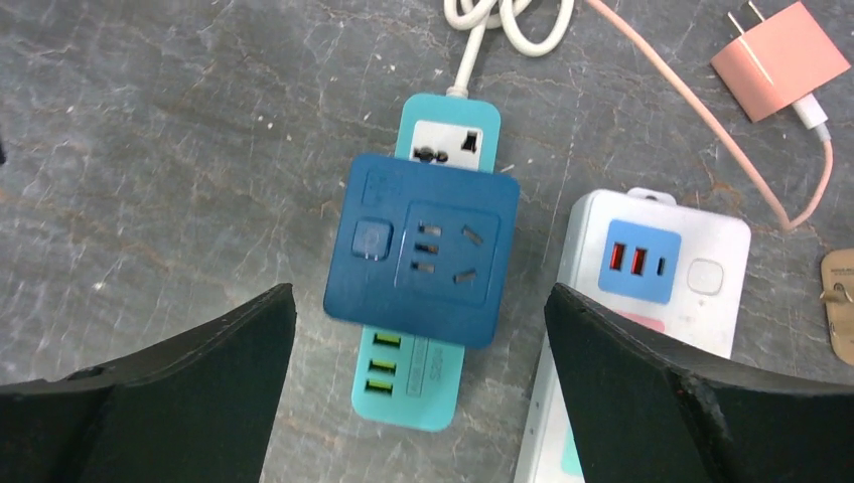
(1) After a horizontal flip of the image, would the teal power strip located at <446, 131> sit on the right side of the pink charger located at <780, 60>?
A. no
B. yes
Solution: B
(2) If this photo were rotated 180 degrees, which would then sit nearer the bottom edge, the teal power strip located at <446, 131> or the white power strip located at <655, 272>?
A. the white power strip
B. the teal power strip
Solution: B
(3) Which way should the camera pan to bring the white power strip located at <655, 272> to the middle of the frame: left or right?
A. left
B. right
Solution: B
(4) If a person has spotted the pink charger located at <780, 60>, is looking leftward in the picture the right advice for finding the teal power strip located at <446, 131>?
A. no
B. yes
Solution: B
(5) Would a stick that only spans the distance from the camera to the dark blue cube plug located at <421, 250> be long enough to touch the pink charger located at <780, 60> from the camera?
A. no
B. yes
Solution: A
(6) Suppose the white power strip located at <655, 272> leans over sideways onto the dark blue cube plug located at <421, 250>. Which side of the white power strip located at <655, 272> should be propped, left or right, camera's view?
A. left
B. right
Solution: A
